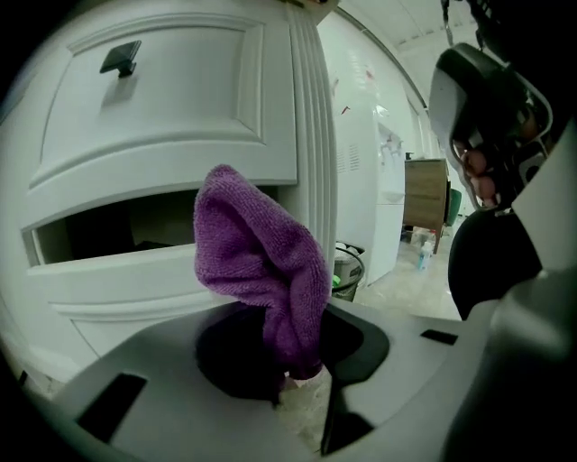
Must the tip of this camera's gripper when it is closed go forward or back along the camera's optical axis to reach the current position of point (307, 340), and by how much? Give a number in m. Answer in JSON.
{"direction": "back", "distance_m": 0.030}

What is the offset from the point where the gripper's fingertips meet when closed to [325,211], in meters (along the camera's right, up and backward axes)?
(0.030, 0.073, -0.027)

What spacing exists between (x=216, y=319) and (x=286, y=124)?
151mm

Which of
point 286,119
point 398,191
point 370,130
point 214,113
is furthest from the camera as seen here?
point 398,191

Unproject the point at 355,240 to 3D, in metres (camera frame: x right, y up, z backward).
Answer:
(0.314, -0.047, -0.599)

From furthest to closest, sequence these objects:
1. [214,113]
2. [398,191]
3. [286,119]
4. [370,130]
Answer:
[398,191] → [370,130] → [286,119] → [214,113]

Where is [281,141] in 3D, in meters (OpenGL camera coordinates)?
(-0.005, 0.072, -0.099)

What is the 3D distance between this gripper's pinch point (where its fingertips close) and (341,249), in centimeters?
40.9

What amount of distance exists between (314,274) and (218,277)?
0.065m

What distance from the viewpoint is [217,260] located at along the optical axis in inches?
3.37

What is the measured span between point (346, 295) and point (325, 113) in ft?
0.982

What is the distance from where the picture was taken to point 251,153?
0.295 ft

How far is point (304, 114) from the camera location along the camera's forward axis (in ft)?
0.338

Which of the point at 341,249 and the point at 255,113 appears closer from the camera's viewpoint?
the point at 255,113

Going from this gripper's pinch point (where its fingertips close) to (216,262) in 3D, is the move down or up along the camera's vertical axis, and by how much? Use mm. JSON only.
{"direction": "up", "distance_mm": 32}

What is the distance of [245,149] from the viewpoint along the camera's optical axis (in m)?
0.087

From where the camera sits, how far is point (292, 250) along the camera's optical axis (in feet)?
0.278

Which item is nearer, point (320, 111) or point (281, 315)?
point (281, 315)

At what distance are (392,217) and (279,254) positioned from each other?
2.368 feet

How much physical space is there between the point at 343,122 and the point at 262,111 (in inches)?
27.67

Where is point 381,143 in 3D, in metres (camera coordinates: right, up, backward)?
(0.402, 0.378, -0.460)

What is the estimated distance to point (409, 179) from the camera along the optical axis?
93.4 cm

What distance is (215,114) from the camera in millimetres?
72

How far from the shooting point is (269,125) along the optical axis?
0.091 metres

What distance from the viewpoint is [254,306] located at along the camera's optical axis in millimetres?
87

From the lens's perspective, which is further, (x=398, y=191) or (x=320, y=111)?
(x=398, y=191)

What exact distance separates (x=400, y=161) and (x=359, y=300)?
0.723 metres
